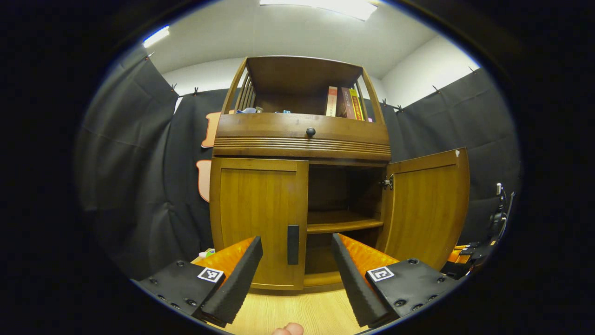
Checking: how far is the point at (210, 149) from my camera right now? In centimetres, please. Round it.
88 centimeters
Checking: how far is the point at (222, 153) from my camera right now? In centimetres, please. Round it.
39 centimeters
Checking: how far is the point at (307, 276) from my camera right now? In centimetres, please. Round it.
45 centimeters
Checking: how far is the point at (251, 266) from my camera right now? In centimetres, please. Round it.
10 centimeters
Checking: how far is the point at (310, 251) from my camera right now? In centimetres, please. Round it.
71 centimeters
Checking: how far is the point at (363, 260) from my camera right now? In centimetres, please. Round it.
9 centimeters
